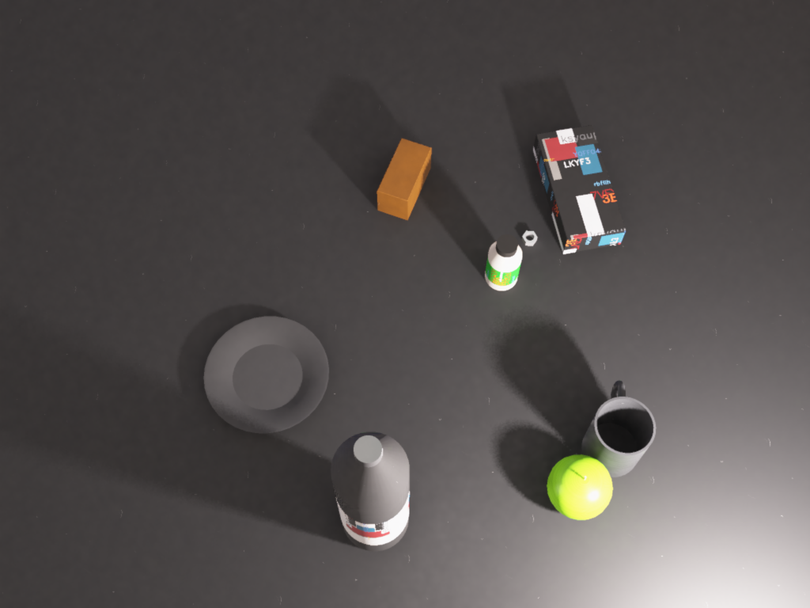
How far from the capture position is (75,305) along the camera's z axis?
148.8cm

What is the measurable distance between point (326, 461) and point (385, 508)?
261 millimetres

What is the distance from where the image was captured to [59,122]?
63.78 inches

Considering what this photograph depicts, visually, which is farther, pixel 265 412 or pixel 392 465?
pixel 265 412

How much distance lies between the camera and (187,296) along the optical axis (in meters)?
1.494

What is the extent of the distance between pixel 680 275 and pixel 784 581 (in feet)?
1.466

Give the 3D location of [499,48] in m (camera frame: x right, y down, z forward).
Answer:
(0.154, -0.416, 1.681)

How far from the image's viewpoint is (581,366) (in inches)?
57.06

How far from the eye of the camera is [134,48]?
1.680 m

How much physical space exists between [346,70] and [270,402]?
0.572 meters

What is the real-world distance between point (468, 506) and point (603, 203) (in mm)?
485

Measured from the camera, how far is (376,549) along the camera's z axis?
1.333 meters

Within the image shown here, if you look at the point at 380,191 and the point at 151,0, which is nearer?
the point at 380,191

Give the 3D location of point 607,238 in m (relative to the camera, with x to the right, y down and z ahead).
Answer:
(0.295, -0.095, 1.504)

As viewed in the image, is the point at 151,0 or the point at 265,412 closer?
the point at 265,412

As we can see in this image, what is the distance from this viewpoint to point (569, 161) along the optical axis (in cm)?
153.8

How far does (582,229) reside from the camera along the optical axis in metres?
1.490
